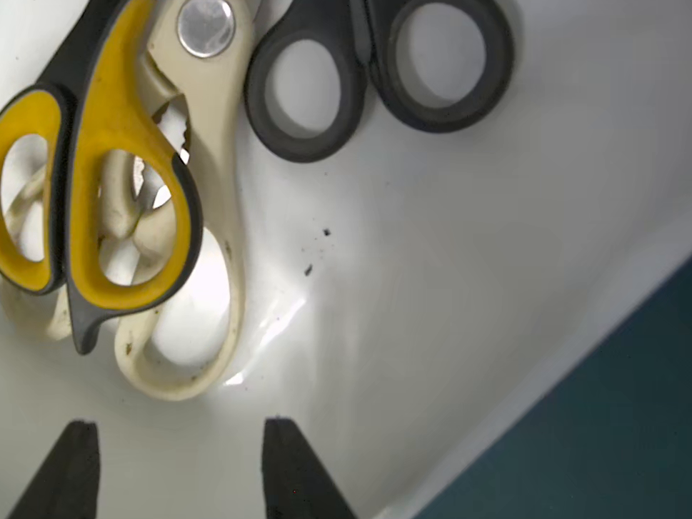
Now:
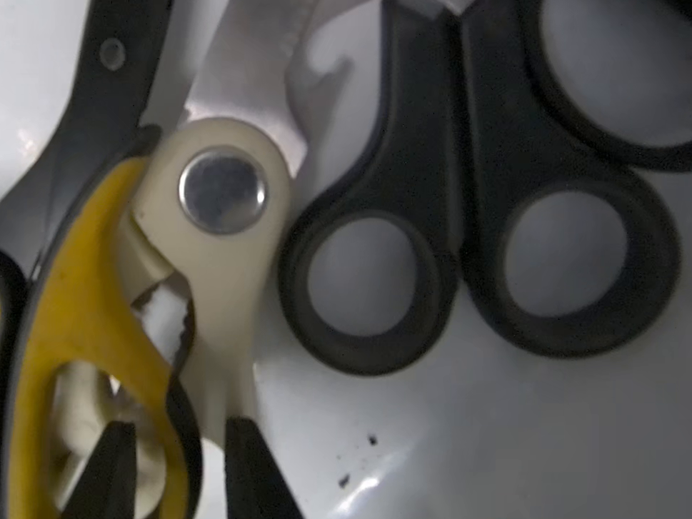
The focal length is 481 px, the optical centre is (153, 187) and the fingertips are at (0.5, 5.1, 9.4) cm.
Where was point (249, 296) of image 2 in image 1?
[227, 105]
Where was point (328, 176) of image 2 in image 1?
[276, 15]
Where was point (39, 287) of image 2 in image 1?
[79, 85]
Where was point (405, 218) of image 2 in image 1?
[324, 35]
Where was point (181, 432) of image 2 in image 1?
[184, 185]
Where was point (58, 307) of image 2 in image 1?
[98, 102]
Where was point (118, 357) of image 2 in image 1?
[138, 134]
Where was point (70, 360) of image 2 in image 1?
[108, 149]
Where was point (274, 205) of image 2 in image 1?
[240, 34]
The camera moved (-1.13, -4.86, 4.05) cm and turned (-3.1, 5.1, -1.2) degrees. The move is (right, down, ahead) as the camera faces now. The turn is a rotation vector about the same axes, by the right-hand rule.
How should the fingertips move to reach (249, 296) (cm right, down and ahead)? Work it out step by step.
In image 1: (227, 105)
Lens distortion: small
With the camera's turn undone = (227, 105) rotated by (3.1, -5.1, 1.2) degrees = (186, 80)
Parallax in y = 80 - 296 = -216 px
Pixels from centre = 80 - 187 = -107 px
Depth = (focal length * move down - pixels from centre * move ahead) / parallax = (481 * (-4.86) - (-107) * 4.05) / (-216) = (-2337.66 - (-433.35)) / (-216) = -1904.31 / (-216) = 8.8 cm
Right of the camera = (x - centre x) * depth / focal length = (249 - 153) * 8.8 / 481 = 1.8 cm
Down from the camera = (y - centre y) * depth / focal length = (296 - 187) * 8.8 / 481 = 2.0 cm
Offset = (right, down, depth) - fingertips = (1.8, 2.0, 8.8) - (0.5, 5.1, 9.4) = (1.3, -3.1, -0.6) cm
Between the fingers? no
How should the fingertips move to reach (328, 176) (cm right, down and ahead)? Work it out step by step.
In image 1: (276, 15)
Lens distortion: small, but non-square pixels can throw off triangulation
Estimated depth ~ 9.3 cm
Right of the camera = (x - centre x) * depth / focal length = (328 - 153) * 9.3 / 481 = 3.4 cm
Down from the camera = (y - centre y) * depth / focal length = (176 - 187) * 9.3 / 481 = -0.2 cm
Offset = (right, down, depth) - fingertips = (3.4, -0.2, 9.3) - (0.5, 5.1, 9.4) = (2.9, -5.3, -0.1) cm
Between the fingers? no
